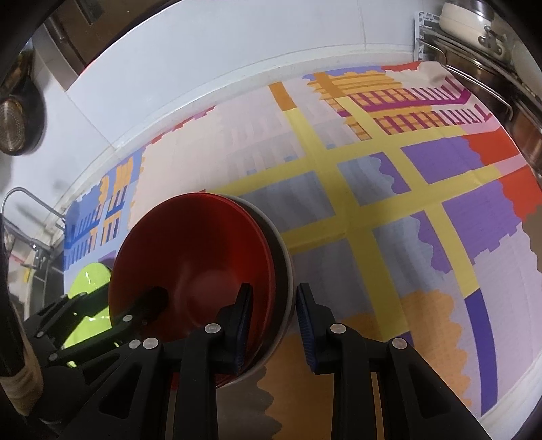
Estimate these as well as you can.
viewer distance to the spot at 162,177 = 28 cm
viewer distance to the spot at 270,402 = 12 cm
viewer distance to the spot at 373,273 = 15 cm
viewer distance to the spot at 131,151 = 33 cm
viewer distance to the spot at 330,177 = 20 cm
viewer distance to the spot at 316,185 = 20 cm
